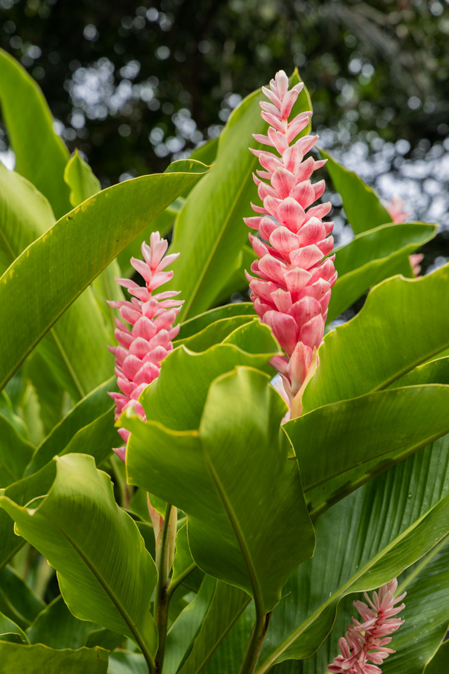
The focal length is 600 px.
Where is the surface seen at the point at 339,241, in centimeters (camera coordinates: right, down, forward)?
(129, -107, 670)

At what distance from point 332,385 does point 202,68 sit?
23.4ft

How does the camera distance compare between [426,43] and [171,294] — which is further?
[426,43]

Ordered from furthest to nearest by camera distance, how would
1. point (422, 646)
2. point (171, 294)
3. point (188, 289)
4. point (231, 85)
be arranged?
point (231, 85) > point (188, 289) > point (422, 646) > point (171, 294)

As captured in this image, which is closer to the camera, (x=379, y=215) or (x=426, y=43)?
(x=379, y=215)

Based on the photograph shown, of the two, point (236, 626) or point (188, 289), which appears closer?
point (236, 626)

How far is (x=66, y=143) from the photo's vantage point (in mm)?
6969

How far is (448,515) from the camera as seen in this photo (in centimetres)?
58

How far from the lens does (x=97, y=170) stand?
7.30 meters

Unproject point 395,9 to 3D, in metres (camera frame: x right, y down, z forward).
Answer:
(1.99, -3.82, 6.98)

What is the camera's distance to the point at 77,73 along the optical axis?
702 cm

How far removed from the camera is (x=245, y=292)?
6.43m

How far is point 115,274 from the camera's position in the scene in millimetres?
1122

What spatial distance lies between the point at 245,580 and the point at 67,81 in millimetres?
7136

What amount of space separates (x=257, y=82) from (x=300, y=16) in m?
1.24

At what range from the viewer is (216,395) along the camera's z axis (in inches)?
14.1

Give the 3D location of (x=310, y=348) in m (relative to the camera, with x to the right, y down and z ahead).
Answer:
(0.07, 0.01, 0.52)

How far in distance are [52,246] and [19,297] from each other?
0.07 m

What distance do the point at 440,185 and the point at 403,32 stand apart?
177cm

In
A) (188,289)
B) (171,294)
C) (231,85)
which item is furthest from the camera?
(231,85)

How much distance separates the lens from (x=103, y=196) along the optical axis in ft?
1.78

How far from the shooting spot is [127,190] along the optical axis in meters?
0.54

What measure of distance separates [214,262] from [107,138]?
269 inches
